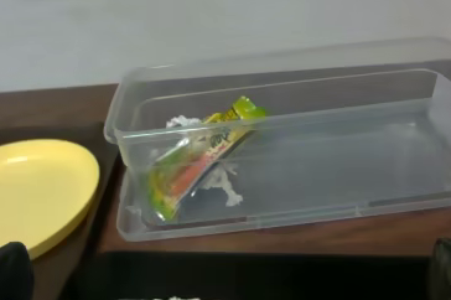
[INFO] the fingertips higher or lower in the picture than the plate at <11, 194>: Lower
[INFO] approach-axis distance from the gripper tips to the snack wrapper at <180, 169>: 21.9 centimetres
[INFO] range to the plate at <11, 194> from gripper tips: 37.0 centimetres
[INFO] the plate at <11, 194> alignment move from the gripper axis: Left 21.1 centimetres, then down 15.2 centimetres
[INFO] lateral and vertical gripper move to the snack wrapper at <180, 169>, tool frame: Left 3.6 centimetres, then down 9.8 centimetres
